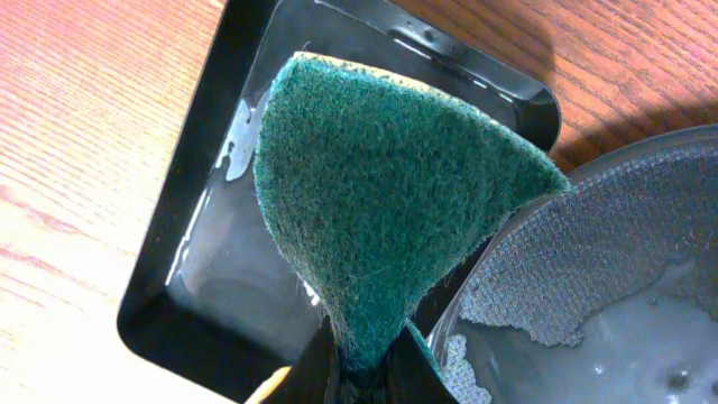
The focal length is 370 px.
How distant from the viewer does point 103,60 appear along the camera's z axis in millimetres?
241

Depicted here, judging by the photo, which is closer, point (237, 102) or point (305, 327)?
point (237, 102)

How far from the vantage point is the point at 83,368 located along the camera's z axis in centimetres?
30.7

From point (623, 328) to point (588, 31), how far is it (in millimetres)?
202

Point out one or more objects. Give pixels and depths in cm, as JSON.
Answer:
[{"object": "green sponge", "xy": [381, 192], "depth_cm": 7.2}]

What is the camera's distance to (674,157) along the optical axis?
0.223 meters

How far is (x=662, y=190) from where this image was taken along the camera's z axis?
0.229 metres

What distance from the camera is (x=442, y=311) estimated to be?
8.92 inches

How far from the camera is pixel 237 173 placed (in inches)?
9.88

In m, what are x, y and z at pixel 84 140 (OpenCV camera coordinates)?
(-0.197, -0.044, 0.256)

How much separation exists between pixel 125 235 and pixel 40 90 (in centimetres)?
11.4

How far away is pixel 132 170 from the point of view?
0.259 metres

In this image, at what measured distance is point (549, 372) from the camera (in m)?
0.270

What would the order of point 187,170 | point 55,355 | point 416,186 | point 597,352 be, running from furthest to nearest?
point 55,355, point 597,352, point 187,170, point 416,186

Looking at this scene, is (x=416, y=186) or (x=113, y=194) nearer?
(x=416, y=186)

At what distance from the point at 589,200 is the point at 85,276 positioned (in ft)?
1.225

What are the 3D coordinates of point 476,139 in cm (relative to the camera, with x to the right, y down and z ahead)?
(2.3, -1.3, 7.3)

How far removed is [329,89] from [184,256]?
24.2cm
